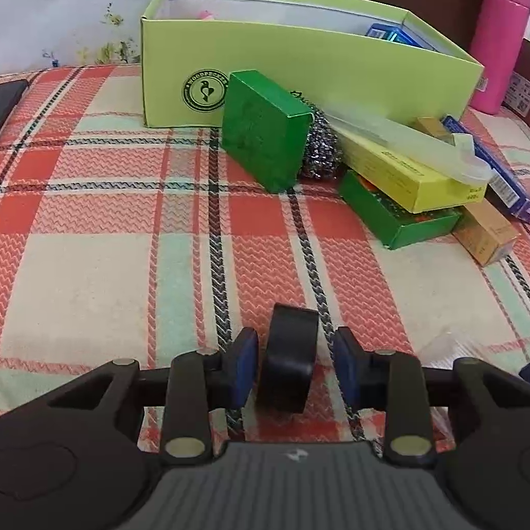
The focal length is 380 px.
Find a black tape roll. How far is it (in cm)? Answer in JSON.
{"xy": [289, 358], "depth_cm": 12.8}
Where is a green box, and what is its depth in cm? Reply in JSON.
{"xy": [398, 227], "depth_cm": 22.2}
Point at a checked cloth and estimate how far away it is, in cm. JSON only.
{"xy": [103, 237], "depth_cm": 19.4}
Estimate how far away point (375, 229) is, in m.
0.239
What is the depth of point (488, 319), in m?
0.210
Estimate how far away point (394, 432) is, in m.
0.066
